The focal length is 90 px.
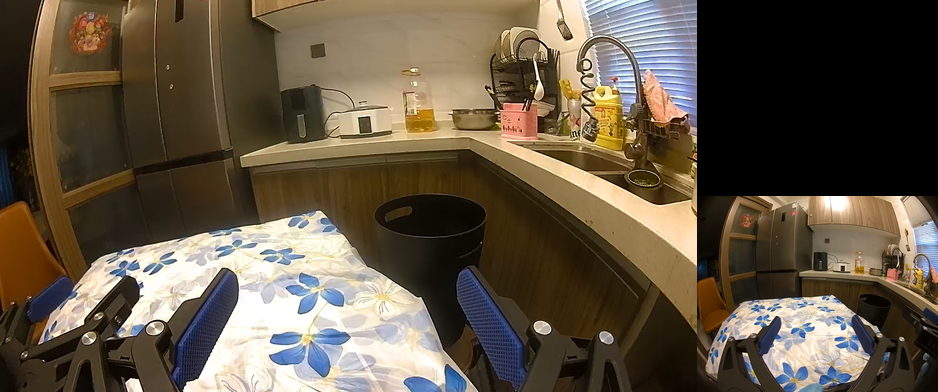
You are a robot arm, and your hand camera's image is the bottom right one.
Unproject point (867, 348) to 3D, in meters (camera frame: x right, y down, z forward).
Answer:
(0.048, 0.053, 0.065)

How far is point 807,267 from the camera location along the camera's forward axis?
140.5 cm

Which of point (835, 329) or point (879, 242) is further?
point (879, 242)

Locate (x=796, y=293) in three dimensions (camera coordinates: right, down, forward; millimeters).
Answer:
(-253, 20, 1126)

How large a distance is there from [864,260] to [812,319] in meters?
1.462

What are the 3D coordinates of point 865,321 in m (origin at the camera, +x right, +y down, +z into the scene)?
(0.254, 0.151, 0.414)

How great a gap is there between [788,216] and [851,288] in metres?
1.219

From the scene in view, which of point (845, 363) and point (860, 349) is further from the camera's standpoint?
point (860, 349)

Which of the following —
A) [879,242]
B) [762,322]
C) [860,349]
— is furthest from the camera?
[879,242]

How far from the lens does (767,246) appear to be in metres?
1.011

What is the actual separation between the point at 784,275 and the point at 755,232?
1005mm

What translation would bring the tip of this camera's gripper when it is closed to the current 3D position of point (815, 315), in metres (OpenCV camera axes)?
(-0.007, 0.085, 0.323)

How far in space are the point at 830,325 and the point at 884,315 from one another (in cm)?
30.6

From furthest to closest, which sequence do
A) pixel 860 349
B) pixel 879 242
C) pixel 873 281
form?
pixel 879 242, pixel 873 281, pixel 860 349

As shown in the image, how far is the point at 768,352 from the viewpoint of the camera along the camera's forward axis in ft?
0.691

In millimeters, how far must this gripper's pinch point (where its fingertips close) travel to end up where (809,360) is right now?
197

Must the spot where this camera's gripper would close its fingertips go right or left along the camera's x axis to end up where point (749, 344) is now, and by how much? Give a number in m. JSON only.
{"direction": "left", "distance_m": 0.058}

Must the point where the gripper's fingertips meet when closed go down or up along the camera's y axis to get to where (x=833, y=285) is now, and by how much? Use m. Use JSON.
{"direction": "up", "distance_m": 0.119}

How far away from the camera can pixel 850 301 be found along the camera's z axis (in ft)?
3.608

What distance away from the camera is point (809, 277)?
3.749 feet

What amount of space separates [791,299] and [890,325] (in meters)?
0.850

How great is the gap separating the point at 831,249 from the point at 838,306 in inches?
48.39

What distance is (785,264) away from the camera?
3.348ft

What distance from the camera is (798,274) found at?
1127 millimetres

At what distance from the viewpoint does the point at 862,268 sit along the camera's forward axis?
4.096ft

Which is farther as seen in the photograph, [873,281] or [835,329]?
[873,281]

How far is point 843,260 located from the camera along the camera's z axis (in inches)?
58.01
